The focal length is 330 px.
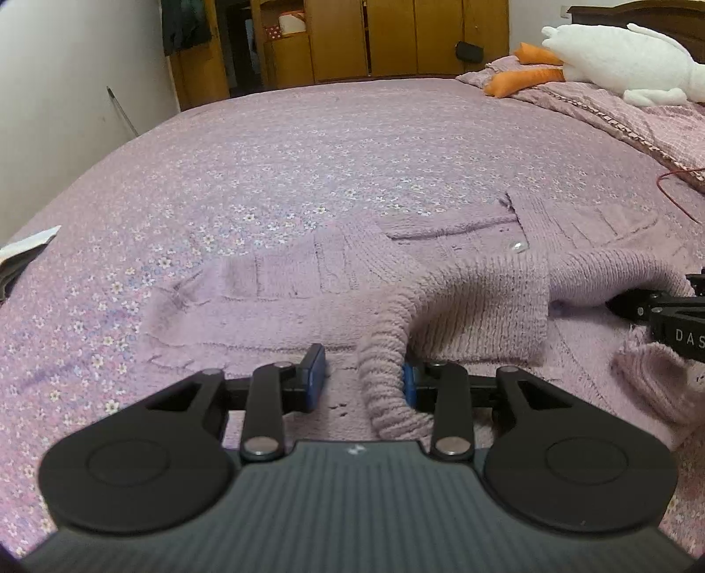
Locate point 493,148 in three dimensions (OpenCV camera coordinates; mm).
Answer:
(201, -188, 432)

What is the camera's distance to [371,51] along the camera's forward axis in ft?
6.929

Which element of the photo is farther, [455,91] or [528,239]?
[455,91]

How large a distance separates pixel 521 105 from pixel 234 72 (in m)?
2.586

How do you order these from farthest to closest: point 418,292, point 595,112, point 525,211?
1. point 595,112
2. point 525,211
3. point 418,292

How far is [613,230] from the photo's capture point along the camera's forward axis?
0.245m

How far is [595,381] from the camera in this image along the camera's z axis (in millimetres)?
128

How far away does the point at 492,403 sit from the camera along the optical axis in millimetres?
92

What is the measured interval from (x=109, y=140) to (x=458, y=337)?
259.2cm

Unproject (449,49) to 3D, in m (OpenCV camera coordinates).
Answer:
(0.741, -1.823, 2.124)

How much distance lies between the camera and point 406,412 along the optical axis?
10.6cm

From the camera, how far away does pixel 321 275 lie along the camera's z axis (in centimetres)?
22.9

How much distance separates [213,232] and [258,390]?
240 mm

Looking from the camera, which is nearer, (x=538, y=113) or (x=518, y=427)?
(x=518, y=427)

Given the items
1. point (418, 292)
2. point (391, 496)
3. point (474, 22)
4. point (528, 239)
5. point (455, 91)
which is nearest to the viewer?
point (391, 496)

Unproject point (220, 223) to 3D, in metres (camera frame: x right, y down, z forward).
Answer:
(-0.134, -0.051, 0.301)

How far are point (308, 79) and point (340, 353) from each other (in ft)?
8.984

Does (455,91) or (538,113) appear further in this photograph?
(455,91)

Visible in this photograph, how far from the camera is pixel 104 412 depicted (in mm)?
145

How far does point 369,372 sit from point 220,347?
0.347 ft

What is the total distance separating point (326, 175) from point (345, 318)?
0.765 feet

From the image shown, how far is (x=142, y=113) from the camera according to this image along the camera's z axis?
204.8cm

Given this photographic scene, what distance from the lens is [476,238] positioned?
0.256m
